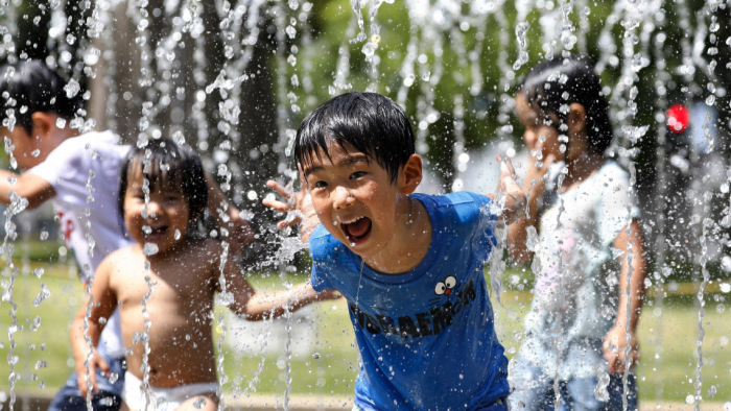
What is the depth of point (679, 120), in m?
9.922
